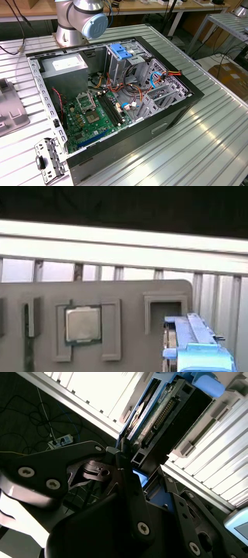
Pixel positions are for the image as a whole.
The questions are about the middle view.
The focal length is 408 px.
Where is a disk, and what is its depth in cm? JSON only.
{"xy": [202, 365], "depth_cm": 13.2}
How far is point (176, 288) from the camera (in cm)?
40.5
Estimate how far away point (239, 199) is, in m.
1.268
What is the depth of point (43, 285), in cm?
39.5
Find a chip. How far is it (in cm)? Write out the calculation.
Location: (80, 324)
Endpoints: (83, 306), (83, 342)
Size in pixels = 342 - 306 = 36 px
True size ≈ 3.4 cm
Distance = focal length · true size / size in pixels = 408 · 3.4 / 36 = 38.5 cm
